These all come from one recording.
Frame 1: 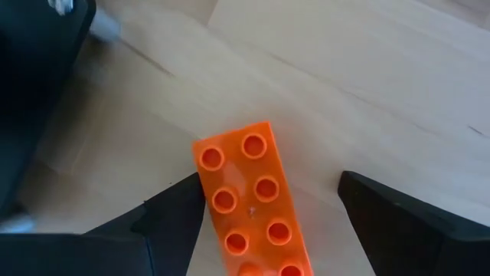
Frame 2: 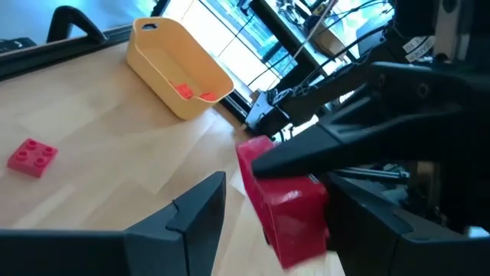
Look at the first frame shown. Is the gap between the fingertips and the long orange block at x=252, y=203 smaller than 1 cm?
no
